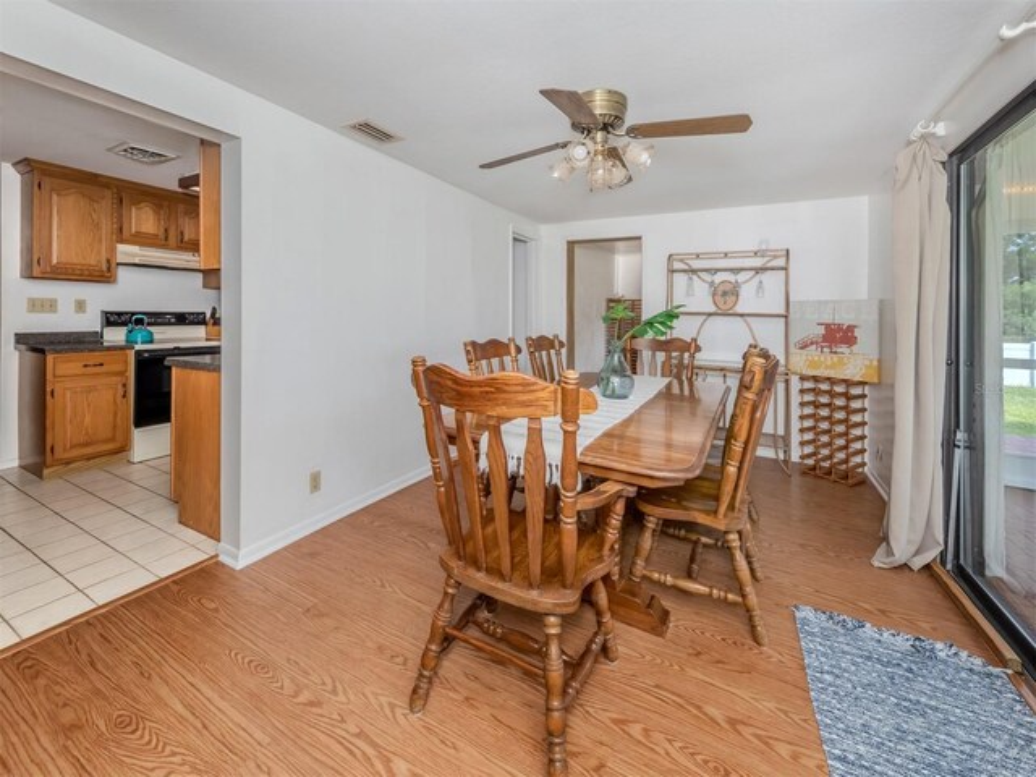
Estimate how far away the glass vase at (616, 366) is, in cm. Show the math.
Edge pixels: (621, 341), (610, 399)
Real span ≈ 30.5 cm
Span in the image = √((621 − 610)² + (399 − 341)²) = 59 px
Focal length ≈ 500 px
Distance from the camera = focal length × real span / span in the image = 500 × 30.5 / 59 = 258.5 cm
